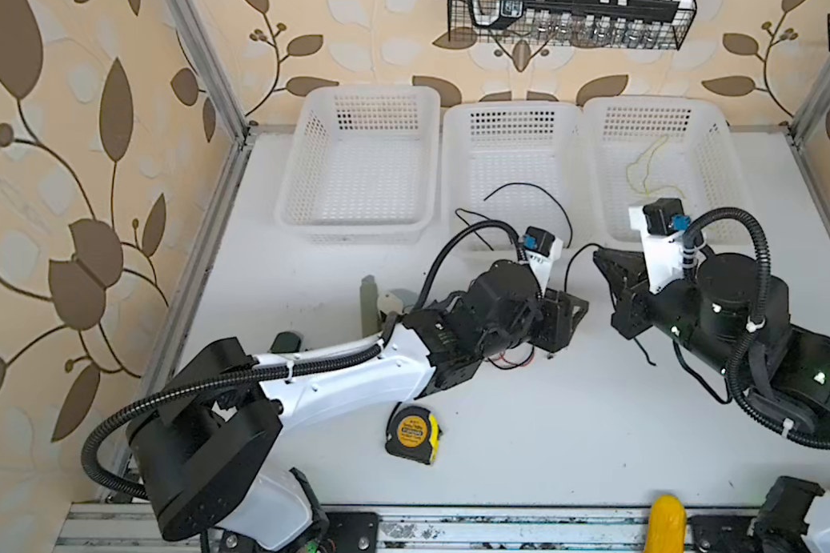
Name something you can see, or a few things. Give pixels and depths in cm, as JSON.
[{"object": "yellow corn toy", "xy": [665, 529], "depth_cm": 73.4}, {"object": "yellow black tape measure", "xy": [414, 434], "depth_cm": 81.3}]
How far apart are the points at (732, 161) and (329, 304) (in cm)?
73.8
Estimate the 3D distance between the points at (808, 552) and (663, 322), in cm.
30.8
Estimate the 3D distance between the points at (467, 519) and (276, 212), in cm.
55.0
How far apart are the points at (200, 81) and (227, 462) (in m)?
0.893
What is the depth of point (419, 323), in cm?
62.2
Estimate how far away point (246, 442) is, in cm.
42.3
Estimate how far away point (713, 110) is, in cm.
112.8
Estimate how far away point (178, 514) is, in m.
0.422
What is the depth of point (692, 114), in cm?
114.0
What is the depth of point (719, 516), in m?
0.782
